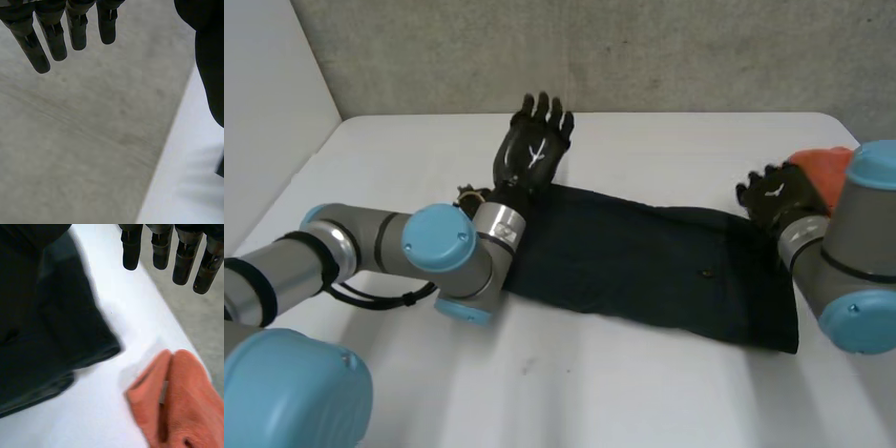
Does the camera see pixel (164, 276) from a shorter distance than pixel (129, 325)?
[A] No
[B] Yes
A
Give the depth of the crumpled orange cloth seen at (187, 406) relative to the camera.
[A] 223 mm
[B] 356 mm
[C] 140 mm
A
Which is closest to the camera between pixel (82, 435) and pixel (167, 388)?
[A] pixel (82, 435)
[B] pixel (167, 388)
A
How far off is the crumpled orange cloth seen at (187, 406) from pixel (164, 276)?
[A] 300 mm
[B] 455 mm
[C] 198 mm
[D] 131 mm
B
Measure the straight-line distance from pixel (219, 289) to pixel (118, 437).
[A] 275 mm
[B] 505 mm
B
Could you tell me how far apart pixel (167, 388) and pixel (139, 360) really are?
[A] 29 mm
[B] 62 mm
B
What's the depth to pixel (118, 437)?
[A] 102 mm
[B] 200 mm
B
